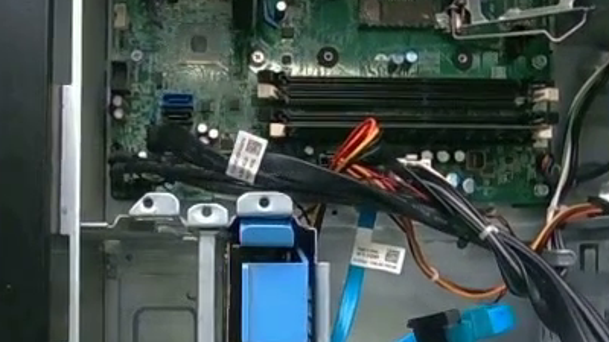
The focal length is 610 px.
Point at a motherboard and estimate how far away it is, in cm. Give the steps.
Location: (288, 8)
Edges: (111, 31), (548, 36)
Span in pixels = √((548 − 111)² + (36 − 31)²) = 437 px
Real span ≈ 24.1 cm
Depth = focal length × real span ÷ span in pixels = 610 × 24.1 ÷ 437 = 33.6 cm
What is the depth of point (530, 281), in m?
0.261
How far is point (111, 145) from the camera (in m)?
0.326
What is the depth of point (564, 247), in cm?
31.0
